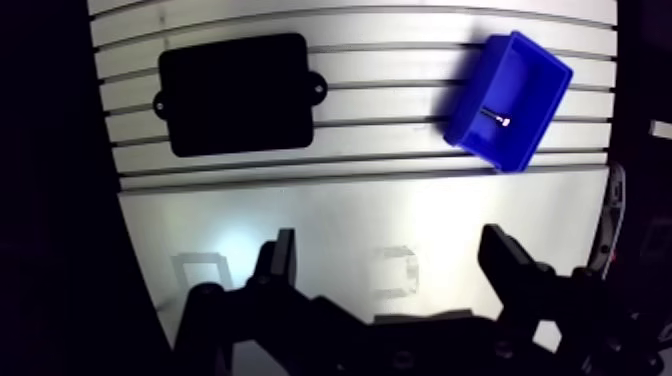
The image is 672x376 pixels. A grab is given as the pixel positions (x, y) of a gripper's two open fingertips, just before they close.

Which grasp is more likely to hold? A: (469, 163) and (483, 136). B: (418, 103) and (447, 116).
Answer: A

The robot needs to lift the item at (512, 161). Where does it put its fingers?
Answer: [[463, 81], [495, 93]]

